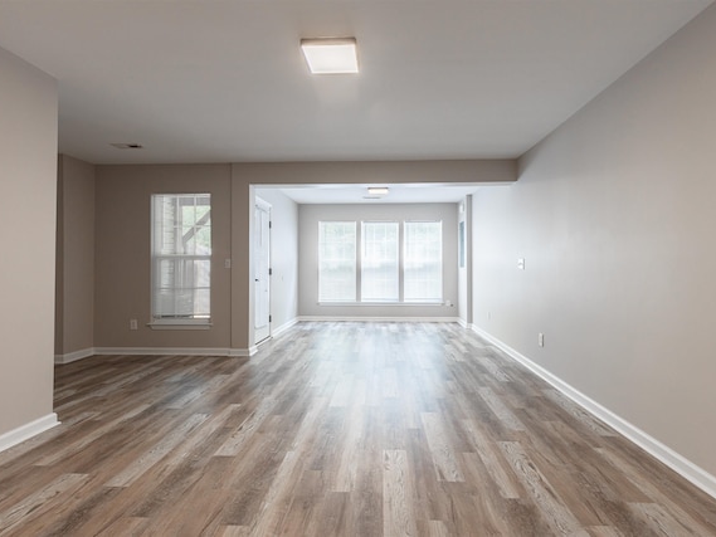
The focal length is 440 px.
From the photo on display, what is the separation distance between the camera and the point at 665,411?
256 centimetres

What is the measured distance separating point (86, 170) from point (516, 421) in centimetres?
583

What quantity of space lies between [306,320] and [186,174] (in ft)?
14.5

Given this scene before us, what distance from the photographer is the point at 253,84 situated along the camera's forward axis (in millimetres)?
3268

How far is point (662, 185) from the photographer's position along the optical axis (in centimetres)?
259

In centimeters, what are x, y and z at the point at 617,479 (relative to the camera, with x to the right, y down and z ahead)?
(137, 112, 232)

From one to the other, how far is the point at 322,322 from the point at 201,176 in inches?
168

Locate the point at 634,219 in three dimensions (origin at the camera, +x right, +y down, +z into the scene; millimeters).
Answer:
(1806, -320, 2870)

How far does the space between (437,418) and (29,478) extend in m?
2.50

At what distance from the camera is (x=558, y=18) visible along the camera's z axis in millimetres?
2370

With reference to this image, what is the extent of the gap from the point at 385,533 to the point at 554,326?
118 inches

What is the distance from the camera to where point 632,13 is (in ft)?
7.55

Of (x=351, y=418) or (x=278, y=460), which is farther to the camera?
(x=351, y=418)

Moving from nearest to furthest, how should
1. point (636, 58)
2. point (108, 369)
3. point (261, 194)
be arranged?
point (636, 58)
point (108, 369)
point (261, 194)

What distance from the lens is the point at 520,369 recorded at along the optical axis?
487cm

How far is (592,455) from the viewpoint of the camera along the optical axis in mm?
2619

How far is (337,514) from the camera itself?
201 cm

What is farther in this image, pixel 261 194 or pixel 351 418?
pixel 261 194

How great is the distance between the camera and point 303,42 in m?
2.60

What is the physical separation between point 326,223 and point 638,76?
714 cm

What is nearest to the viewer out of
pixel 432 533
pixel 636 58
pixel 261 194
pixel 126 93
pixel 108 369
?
pixel 432 533

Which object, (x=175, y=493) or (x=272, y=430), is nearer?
(x=175, y=493)

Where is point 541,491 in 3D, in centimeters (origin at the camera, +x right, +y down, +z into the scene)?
(92, 111, 221)
